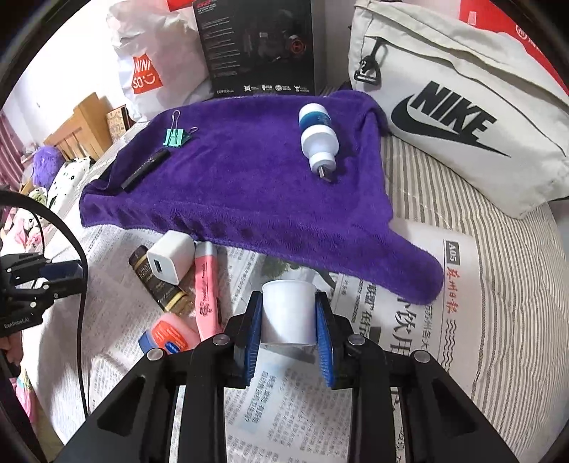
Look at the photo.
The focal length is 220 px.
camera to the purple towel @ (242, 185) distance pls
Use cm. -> 19.7 centimetres.
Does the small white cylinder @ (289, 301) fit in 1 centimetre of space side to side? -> Nope.
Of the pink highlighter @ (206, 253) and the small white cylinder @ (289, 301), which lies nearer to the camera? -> The small white cylinder.
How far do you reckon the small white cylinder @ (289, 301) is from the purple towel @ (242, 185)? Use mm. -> 134 millimetres.
